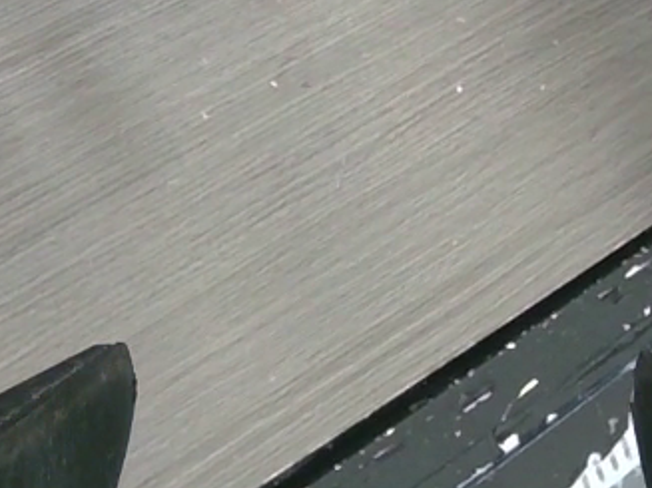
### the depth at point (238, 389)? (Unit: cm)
41.6 centimetres.

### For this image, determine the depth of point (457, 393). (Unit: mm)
461 millimetres.

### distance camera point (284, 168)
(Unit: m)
0.401 metres.

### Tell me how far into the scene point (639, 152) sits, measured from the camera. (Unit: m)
0.472 metres.

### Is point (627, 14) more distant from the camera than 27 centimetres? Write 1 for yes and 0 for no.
1

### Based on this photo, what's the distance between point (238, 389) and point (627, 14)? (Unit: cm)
28.1 centimetres.

